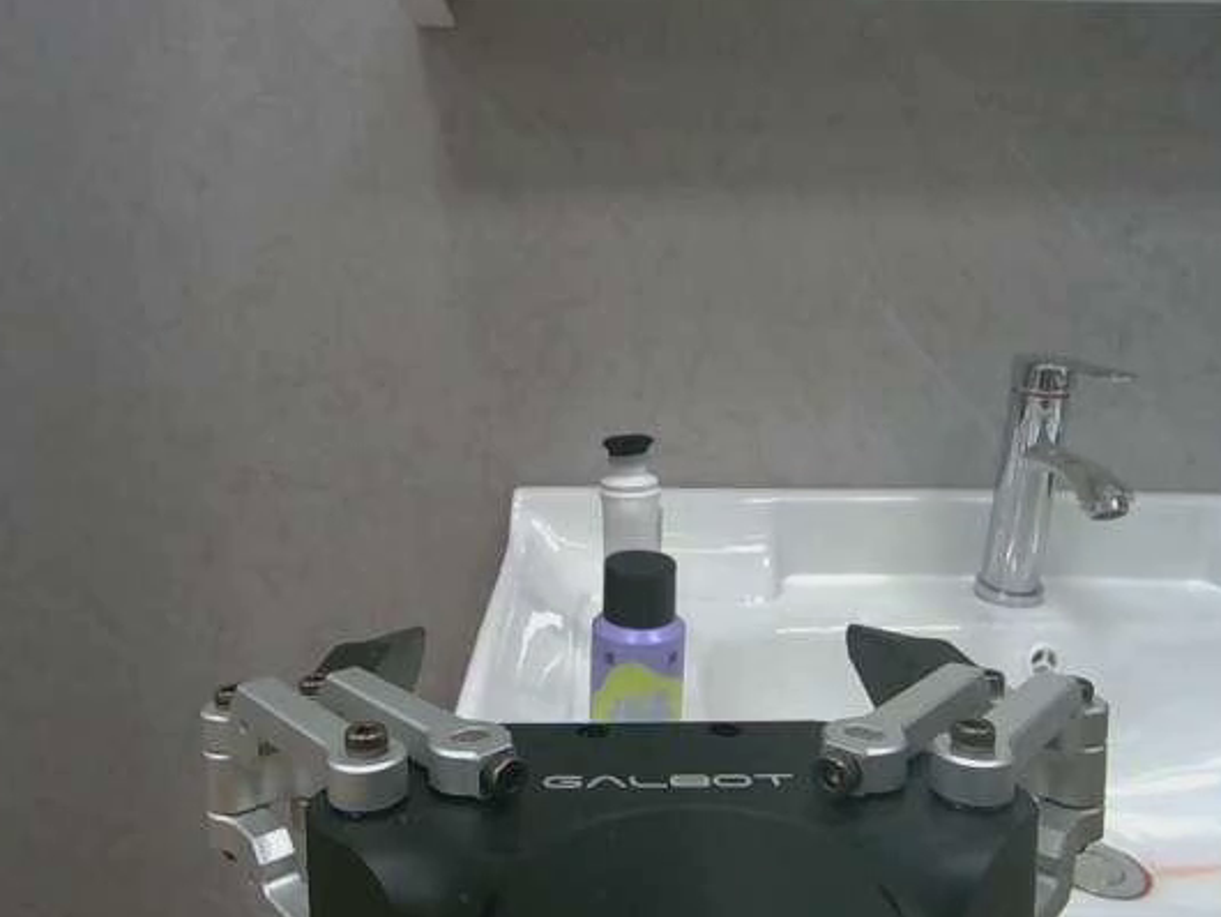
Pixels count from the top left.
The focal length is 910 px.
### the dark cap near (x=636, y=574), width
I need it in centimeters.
I'd estimate 3.2 cm.

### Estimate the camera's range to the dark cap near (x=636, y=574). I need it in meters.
0.409 m or so.

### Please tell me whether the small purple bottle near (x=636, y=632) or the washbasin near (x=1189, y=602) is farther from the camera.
The more distant is the washbasin.

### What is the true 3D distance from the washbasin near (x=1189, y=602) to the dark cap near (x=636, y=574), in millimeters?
Approximately 547 mm.

